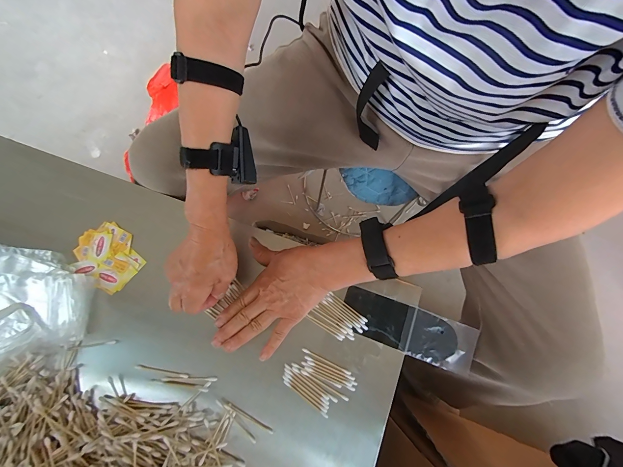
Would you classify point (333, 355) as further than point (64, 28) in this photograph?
No

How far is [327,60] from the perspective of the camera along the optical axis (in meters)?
0.395

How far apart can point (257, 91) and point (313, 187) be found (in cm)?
54.1

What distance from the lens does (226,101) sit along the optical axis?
31.1 cm

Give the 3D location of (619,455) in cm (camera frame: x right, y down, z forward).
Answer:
(58.9, 42.4, 54.6)

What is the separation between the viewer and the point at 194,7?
0.260m

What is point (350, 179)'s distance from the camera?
1.741 feet

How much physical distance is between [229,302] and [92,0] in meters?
1.437

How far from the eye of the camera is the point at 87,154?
92.9cm

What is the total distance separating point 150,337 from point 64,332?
120 mm

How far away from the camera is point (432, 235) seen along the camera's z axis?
273 mm

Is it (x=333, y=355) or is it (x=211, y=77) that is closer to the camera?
(x=211, y=77)

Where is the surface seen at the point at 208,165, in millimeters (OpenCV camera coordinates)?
(-112, -74, 313)

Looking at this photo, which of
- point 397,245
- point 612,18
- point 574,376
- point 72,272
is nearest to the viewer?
point 612,18

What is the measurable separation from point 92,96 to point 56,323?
0.977 meters

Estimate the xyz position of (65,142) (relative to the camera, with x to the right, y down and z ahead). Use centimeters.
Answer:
(-77.9, -28.9, 91.0)

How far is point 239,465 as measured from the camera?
357 mm

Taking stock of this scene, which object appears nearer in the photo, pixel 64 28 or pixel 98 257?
pixel 98 257

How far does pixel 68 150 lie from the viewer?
90.2 centimetres

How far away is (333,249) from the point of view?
0.324m

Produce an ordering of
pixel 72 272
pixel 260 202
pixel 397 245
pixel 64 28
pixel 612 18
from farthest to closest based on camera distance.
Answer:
pixel 64 28, pixel 260 202, pixel 72 272, pixel 397 245, pixel 612 18

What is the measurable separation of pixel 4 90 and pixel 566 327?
5.305ft

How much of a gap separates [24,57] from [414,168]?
141.9cm
